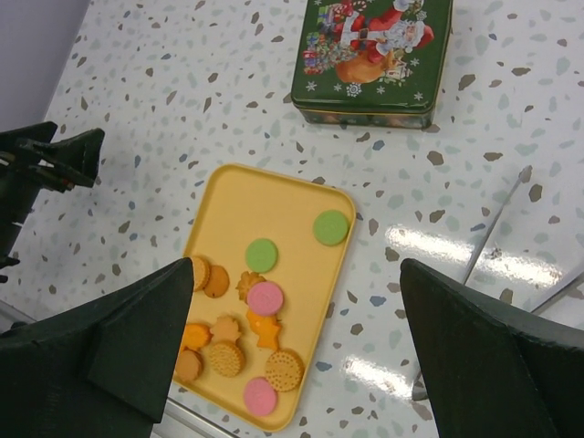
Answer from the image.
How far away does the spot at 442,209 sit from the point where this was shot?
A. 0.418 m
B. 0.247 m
A
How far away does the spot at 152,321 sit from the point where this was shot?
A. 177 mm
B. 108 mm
B
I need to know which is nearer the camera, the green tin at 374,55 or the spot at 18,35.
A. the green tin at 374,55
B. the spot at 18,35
A
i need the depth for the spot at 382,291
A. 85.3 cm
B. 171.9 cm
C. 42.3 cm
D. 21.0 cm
C
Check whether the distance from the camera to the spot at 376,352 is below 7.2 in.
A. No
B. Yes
A
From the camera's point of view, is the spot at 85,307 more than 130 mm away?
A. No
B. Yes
A
